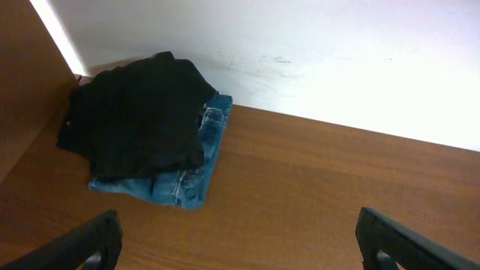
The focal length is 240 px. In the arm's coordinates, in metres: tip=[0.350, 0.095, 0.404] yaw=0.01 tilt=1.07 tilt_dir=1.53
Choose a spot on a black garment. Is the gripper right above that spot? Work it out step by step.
Black garment: at (129, 127)
Spot straight below the gripper: below the picture
Gap right in the picture: about -0.174 m
Gap up in the picture: about 0.233 m
Picture right, in the arm's axes = (cos(yaw), sin(yaw)) = (cos(0.01), sin(0.01)) = (1.000, 0.010)
Picture up, in the arm's axes = (-sin(yaw), cos(yaw)) = (-0.010, 1.000)
Move = gap right * picture right + gap up * picture up = -0.174 * (1.000, 0.010) + 0.233 * (-0.010, 1.000) = (-0.176, 0.231) m
Target = tip + move = (0.350, 0.095) + (-0.176, 0.231) = (0.174, 0.326) m
Distance to move = sqrt((-0.176)^2 + 0.231^2) = 0.290 m
Lined up (within 0.02 m)? 0.290 >= 0.02, so no
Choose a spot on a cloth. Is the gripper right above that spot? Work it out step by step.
Cloth: at (175, 188)
Spot straight below the gripper: below the picture
Gap right in the picture: about -0.087 m
Gap up in the picture: about 0.154 m
Picture right, in the arm's axes = (cos(yaw), sin(yaw)) = (cos(0.01), sin(0.01)) = (1.000, 0.010)
Picture up, in the arm's axes = (-sin(yaw), cos(yaw)) = (-0.010, 1.000)
Move = gap right * picture right + gap up * picture up = -0.087 * (1.000, 0.010) + 0.154 * (-0.010, 1.000) = (-0.089, 0.153) m
Target = tip + move = (0.350, 0.095) + (-0.089, 0.153) = (0.261, 0.248) m
Distance to move = sqrt((-0.089)^2 + 0.153^2) = 0.177 m
Lined up (within 0.02 m)? 0.177 >= 0.02, so no
